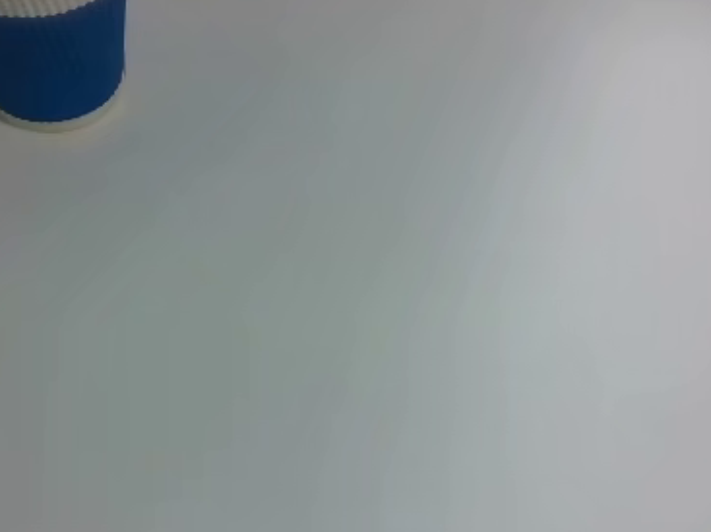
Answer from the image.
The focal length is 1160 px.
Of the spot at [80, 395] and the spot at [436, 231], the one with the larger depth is the spot at [436, 231].
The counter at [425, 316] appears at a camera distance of 0.413 metres.
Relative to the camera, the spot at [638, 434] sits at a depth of 0.389 metres.
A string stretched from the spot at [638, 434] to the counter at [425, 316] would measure 0.081 metres.
